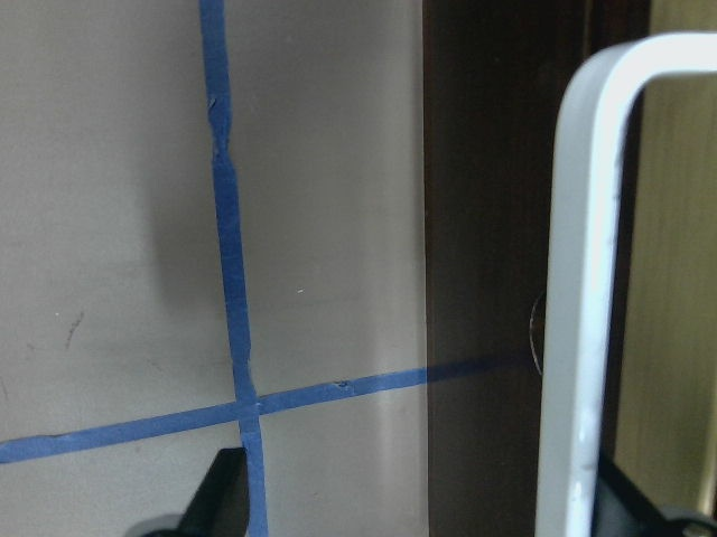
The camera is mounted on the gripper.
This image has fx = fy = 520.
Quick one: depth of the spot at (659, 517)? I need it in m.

0.109 meters

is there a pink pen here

no

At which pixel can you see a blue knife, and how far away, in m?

not in this picture

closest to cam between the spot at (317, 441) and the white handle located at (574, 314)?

the white handle located at (574, 314)

